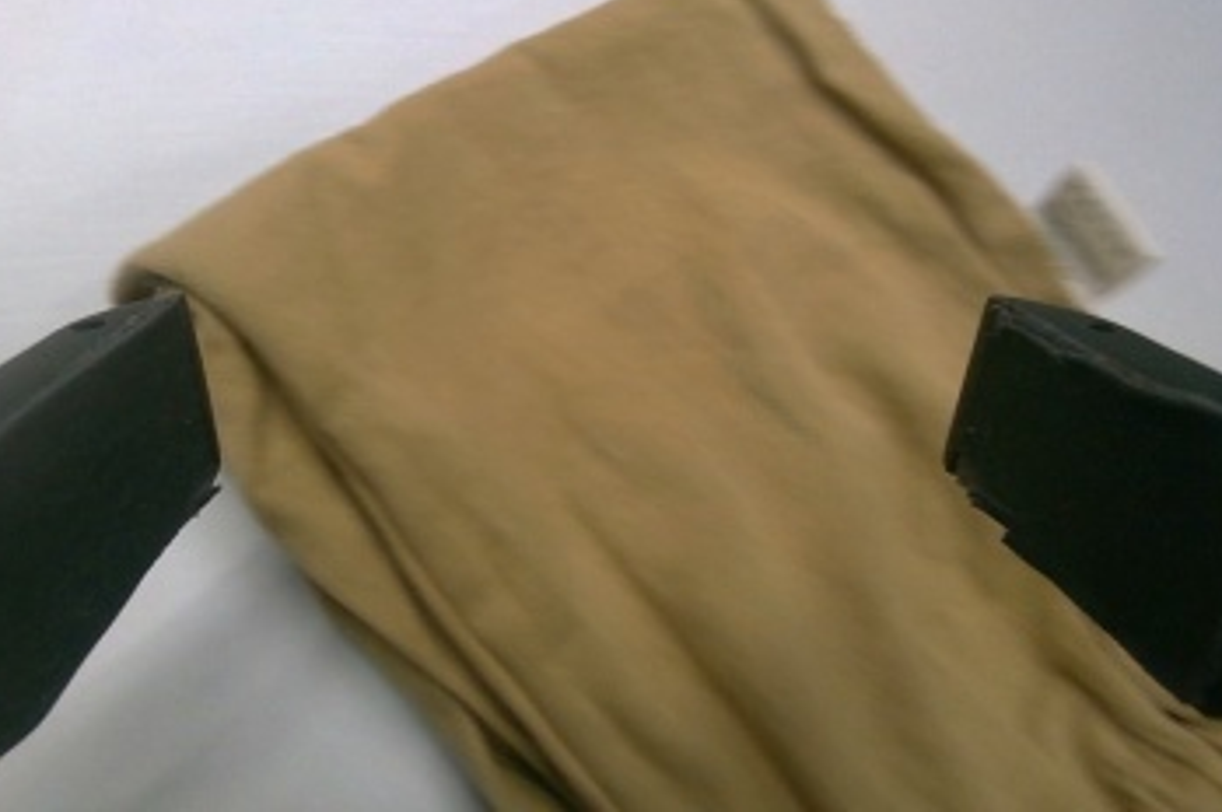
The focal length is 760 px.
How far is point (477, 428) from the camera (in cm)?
13.7
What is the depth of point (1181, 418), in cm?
6.3
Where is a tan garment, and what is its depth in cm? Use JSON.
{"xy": [660, 446], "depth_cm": 14.2}
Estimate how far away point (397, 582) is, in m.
0.107
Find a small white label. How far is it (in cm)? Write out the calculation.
Position in the image: (1097, 236)
Edges: (1057, 182), (1123, 285)
Size in pixels = sqrt((1123 - 1057)^2 + (285 - 182)^2) = 122 px
Physical size ≈ 2.6 cm
Distance from the camera = focal length * physical size / size in pixels = 760 * 2.6 / 122 = 16.2 cm
